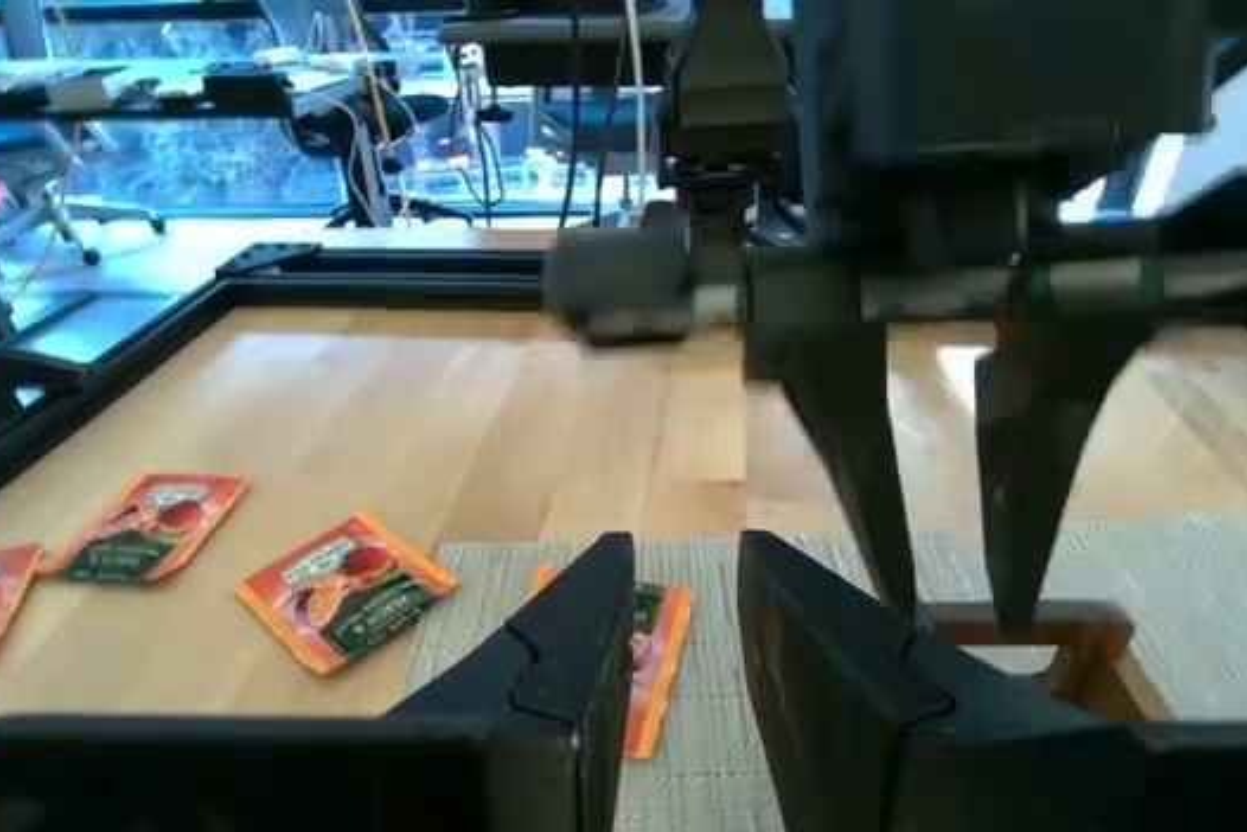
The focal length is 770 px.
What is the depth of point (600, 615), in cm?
7.7
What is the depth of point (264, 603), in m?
0.32
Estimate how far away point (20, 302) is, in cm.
278.1
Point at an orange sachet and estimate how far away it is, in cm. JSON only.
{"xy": [354, 584], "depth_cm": 33.0}
